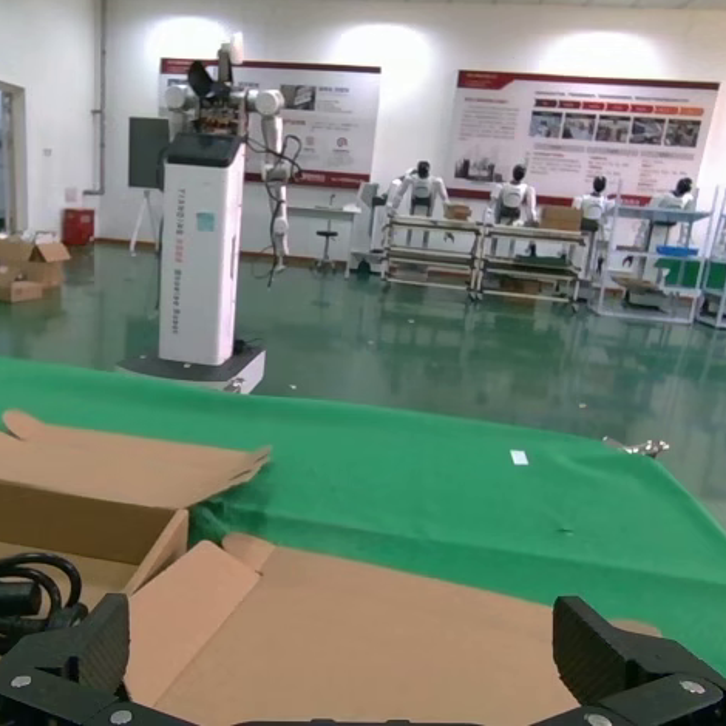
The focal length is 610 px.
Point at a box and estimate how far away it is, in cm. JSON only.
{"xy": [558, 217], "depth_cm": 588.3}
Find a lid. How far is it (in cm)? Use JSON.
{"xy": [128, 470], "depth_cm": 56.9}
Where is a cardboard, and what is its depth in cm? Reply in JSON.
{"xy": [249, 632], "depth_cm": 37.8}
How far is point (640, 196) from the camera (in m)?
6.070
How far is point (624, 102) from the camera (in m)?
5.929
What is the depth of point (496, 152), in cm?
623.7
